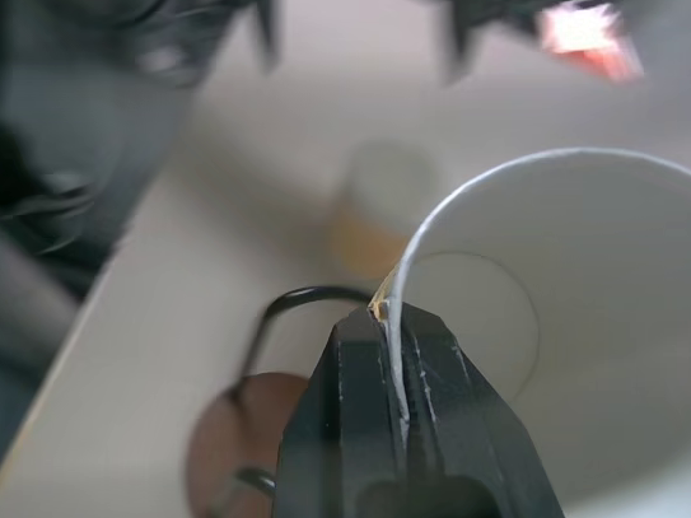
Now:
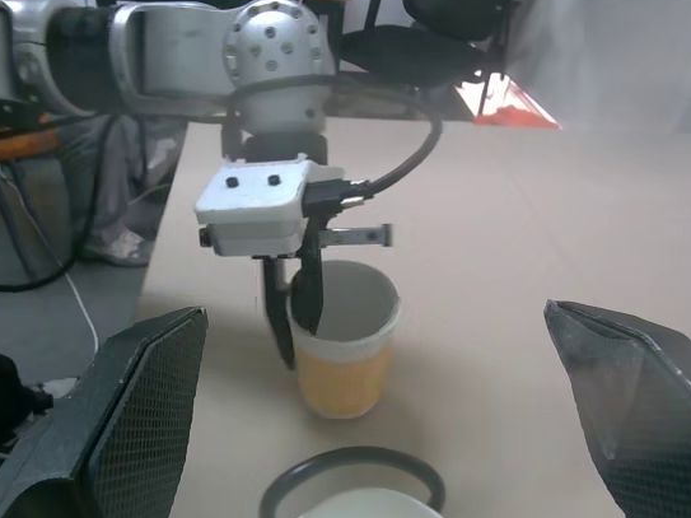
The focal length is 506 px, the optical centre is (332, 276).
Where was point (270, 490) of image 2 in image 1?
[261, 321]
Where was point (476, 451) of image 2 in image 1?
hidden
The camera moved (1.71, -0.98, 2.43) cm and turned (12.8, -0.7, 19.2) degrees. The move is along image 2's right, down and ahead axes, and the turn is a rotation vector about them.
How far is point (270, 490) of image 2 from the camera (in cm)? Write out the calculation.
Match in image 1: (261, 321)
Lens distortion: small
Without the rotation = (261, 321) rotated by (-12.8, 0.7, -19.2) degrees = (303, 458)
Shift in x = 303 − 270 = 33 px
Pixels from centre = 303 − 332 = -29 px
Depth = (focal length × move right − pixels from centre × move ahead) ÷ shift = (506 × 1.71 − (-29) × 2.43) ÷ 33 = (865.26 − (-70.47)) ÷ 33 = 935.73 ÷ 33 = 28.4 cm
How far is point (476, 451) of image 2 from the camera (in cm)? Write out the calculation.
Match in image 1: hidden, so can't triangulate
Depth by eye ≈ 31.7 cm
